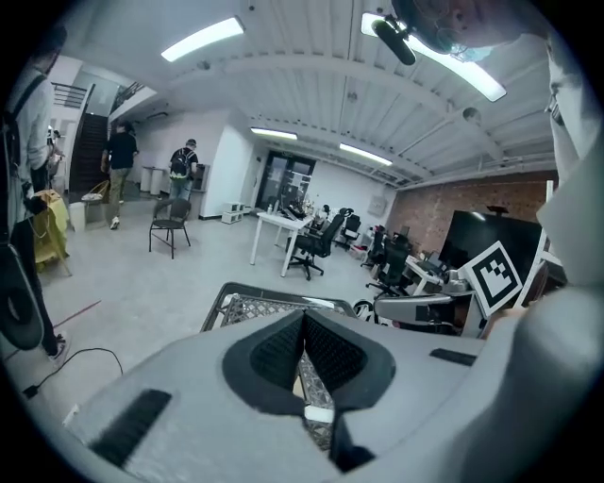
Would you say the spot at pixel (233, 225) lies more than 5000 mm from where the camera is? No.
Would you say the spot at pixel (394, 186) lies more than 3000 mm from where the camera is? Yes.
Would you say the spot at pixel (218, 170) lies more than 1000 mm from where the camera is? Yes.
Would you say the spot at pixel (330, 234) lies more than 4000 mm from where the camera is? No.
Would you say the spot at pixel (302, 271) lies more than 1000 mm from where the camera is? Yes.
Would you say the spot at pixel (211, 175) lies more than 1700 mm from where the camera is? Yes.
